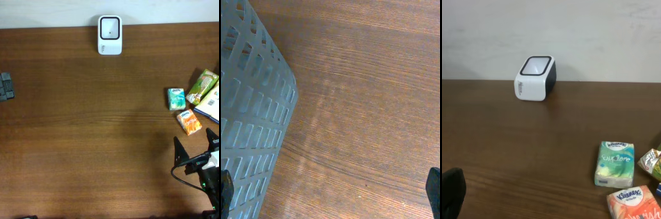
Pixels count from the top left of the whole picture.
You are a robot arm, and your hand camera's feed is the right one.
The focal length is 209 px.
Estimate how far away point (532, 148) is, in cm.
38.5
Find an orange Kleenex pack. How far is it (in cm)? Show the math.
Position in the image: (637, 205)
Opposite edges: (607, 201), (656, 201)
Size in the image = 656 - 607 = 49 px
Physical size ≈ 5.6 cm
Distance from the camera = focal length * physical size / size in the image = 209 * 5.6 / 49 = 23.9 cm
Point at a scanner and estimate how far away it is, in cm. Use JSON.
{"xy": [535, 78], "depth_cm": 53.3}
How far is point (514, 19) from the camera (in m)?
0.607
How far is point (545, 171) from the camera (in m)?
0.332
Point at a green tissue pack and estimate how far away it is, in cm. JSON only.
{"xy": [614, 164], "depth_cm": 29.7}
